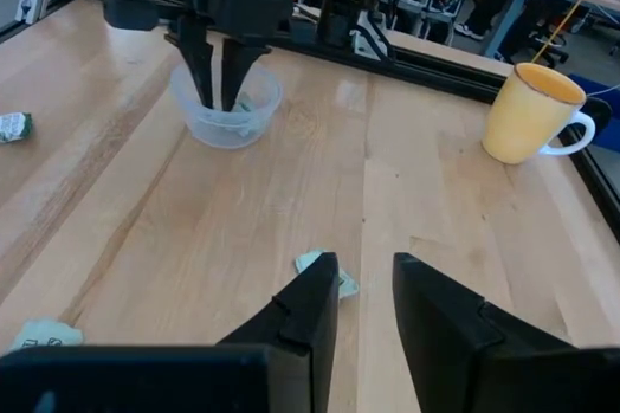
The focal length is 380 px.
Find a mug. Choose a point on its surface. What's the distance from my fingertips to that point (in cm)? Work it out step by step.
Where the fingertips would meet: at (363, 267), depth ≈ 10.9 cm
Mug: at (541, 98), depth ≈ 40.8 cm
Ahead = object depth − fingertip depth = 40.8 − 10.9 = 29.9 cm
Right of the fingertips ≈ 22.0 cm
Down from the fingertips ≈ -12.9 cm
Distance = √(ahead² + right² + down²) = √(29.9² + 22.0² + (-12.9)²) = 39.3 cm
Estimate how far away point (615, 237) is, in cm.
42.9
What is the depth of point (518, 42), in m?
2.591
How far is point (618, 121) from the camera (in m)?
2.278
